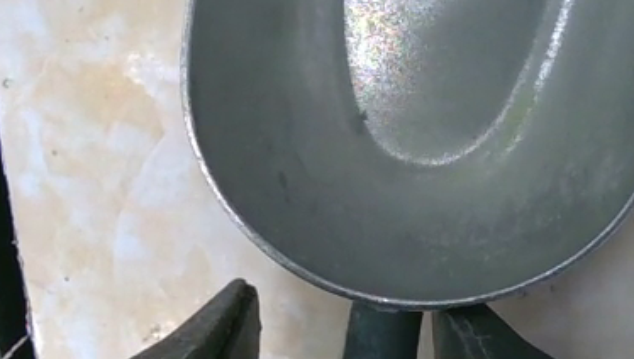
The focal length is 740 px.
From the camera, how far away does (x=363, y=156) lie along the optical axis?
0.465 ft

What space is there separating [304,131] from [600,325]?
79 millimetres

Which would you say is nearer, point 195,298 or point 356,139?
point 356,139

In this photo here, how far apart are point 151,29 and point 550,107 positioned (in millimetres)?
88

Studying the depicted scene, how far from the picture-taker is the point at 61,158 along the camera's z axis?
0.175m

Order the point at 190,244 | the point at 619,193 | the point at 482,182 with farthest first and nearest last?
the point at 190,244
the point at 482,182
the point at 619,193

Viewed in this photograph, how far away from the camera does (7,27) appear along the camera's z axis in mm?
172

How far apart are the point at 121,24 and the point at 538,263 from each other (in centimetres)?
10.5

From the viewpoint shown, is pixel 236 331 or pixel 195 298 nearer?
pixel 236 331

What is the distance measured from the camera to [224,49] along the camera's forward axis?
12.8cm

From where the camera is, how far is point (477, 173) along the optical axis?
0.454 feet

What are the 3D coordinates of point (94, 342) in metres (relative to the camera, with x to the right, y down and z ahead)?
(-0.054, 0.040, 0.180)

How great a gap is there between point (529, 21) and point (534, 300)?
6.1 cm

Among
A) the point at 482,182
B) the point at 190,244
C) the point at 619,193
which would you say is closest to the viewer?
the point at 619,193

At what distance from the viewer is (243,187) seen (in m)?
0.124

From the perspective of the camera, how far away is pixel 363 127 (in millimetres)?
145

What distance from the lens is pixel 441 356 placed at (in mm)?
125

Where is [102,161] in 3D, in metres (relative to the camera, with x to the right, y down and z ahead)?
(-0.049, -0.004, 0.173)

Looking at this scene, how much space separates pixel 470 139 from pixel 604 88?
28mm

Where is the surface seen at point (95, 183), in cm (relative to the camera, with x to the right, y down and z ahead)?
(-5.1, 0.1, 17.4)

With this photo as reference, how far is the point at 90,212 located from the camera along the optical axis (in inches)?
6.90

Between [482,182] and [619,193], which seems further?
[482,182]

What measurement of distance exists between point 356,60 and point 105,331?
3.57 inches
